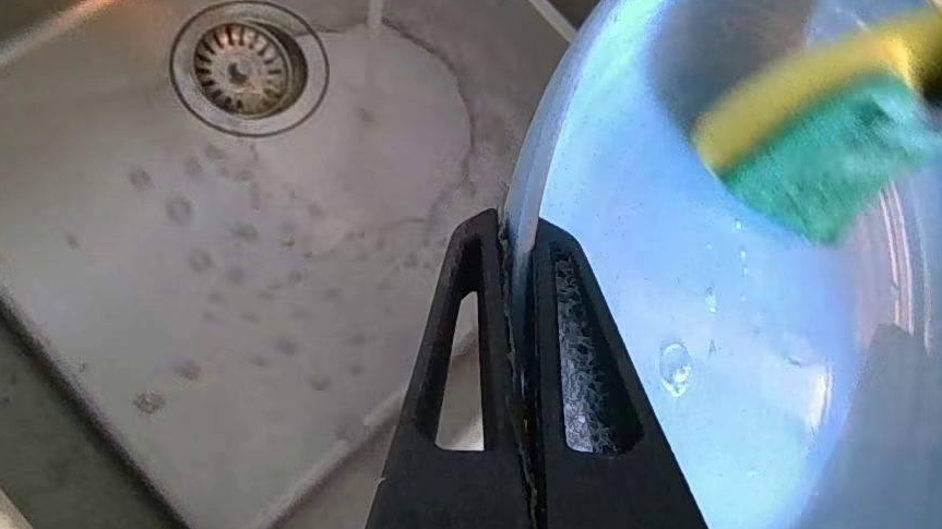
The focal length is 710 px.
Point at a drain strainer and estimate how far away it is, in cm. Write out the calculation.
Pixel: (247, 50)
Opposite edges: (171, 69), (326, 69)
Size in pixels = 326 - 171 = 155 px
Real size ~ 12.4 cm
Distance from the camera = focal length * real size / size in pixels = 710 * 12.4 / 155 = 56.8 cm
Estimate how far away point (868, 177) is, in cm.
17.3
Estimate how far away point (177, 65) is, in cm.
56.9
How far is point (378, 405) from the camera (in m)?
0.52
